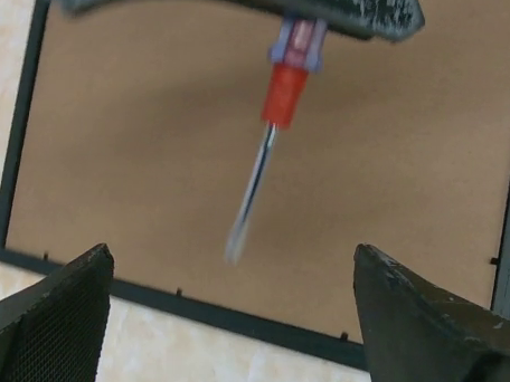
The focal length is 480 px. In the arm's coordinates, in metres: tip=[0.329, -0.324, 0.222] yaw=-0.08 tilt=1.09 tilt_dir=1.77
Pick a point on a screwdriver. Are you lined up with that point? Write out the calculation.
Screwdriver: pixel (296, 49)
Going straight down, the gripper lands at: (372, 263)
Offset right in the picture: about 0.014 m, ignoring height (the point only appears left of the landing spot because of the viewpoint)
Offset up in the picture: about 0.073 m
Picture right, in the arm's axes = (cos(yaw), sin(yaw)) = (cos(-0.08), sin(-0.08)) = (0.997, -0.080)
Picture up, in the arm's axes = (-sin(yaw), cos(yaw)) = (0.080, 0.997)
Move = offset right * picture right + offset up * picture up = 0.014 * (0.997, -0.080) + 0.073 * (0.080, 0.997) = (0.020, 0.072) m
Target = tip + move = (0.329, -0.324) + (0.020, 0.072) = (0.349, -0.252) m
Distance to move = sqrt(0.020^2 + 0.072^2) = 0.075 m
Lined up (within 0.02 m)? 0.075 >= 0.02, so no
